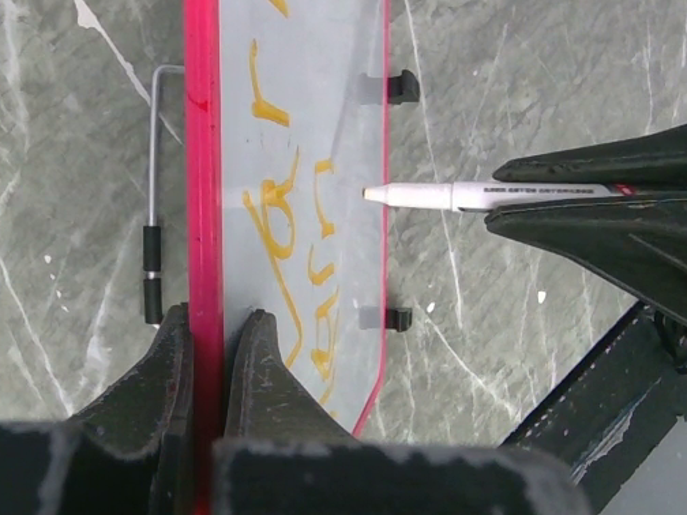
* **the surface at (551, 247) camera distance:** 0.196 m
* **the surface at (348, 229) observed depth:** 0.257 m
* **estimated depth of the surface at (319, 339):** 0.212 m
